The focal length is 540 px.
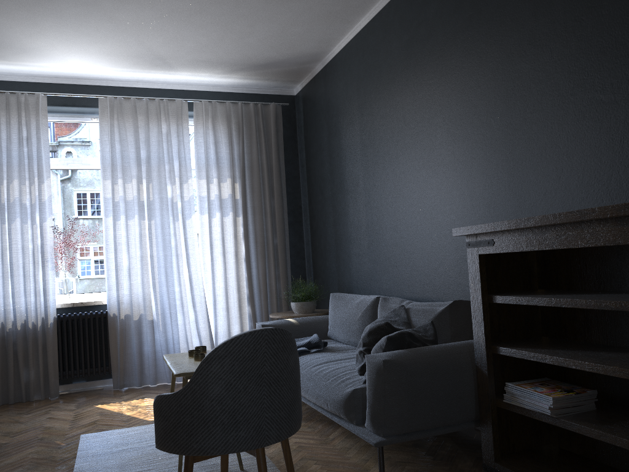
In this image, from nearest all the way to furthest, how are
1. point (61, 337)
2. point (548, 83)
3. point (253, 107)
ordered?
point (548, 83) < point (61, 337) < point (253, 107)

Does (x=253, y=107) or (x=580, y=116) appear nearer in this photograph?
(x=580, y=116)

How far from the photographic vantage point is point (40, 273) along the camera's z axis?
4.95 metres

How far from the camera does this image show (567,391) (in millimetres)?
2246

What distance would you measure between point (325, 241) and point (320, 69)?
1691 millimetres

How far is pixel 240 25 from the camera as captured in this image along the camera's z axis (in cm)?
438

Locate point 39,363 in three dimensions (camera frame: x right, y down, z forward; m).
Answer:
(-2.44, 1.06, 4.84)

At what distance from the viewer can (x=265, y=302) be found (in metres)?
5.60

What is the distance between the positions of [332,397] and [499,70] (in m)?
1.97

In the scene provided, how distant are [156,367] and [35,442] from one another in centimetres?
167

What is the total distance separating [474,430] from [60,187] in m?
4.41

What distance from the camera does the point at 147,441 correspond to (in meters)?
3.42

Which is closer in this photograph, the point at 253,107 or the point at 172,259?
the point at 172,259

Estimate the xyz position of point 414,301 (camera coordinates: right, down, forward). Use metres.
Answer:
(0.71, 0.41, 3.89)

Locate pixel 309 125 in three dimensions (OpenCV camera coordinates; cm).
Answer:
(-5, -126, 572)

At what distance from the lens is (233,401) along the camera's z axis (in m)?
2.03

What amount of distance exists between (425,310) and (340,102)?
97.3 inches

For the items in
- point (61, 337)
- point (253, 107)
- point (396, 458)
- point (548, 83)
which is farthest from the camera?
point (253, 107)

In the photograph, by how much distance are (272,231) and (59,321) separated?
2177 mm

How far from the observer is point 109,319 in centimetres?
512

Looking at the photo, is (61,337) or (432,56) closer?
(432,56)

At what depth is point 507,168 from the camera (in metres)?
2.93

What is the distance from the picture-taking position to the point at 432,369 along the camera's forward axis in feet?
8.37
